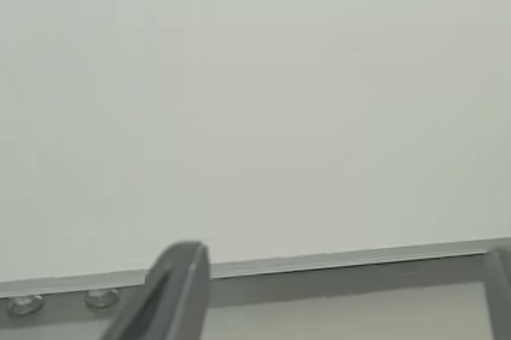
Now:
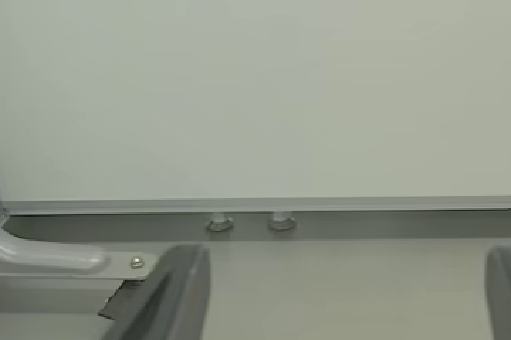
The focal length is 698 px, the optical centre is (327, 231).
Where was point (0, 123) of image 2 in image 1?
out of view
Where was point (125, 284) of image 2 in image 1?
out of view
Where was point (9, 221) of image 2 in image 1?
out of view
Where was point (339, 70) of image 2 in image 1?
[148, 126]
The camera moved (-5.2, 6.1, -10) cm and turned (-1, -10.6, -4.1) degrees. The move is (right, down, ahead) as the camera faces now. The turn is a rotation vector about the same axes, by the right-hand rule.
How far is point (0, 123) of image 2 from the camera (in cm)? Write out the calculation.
Same point in image 1: out of view, so can't triangulate
Estimated depth ≈ 82.2 cm
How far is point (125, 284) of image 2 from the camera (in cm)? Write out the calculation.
Same point in image 1: out of view, so can't triangulate
Estimated depth ≈ 79.2 cm
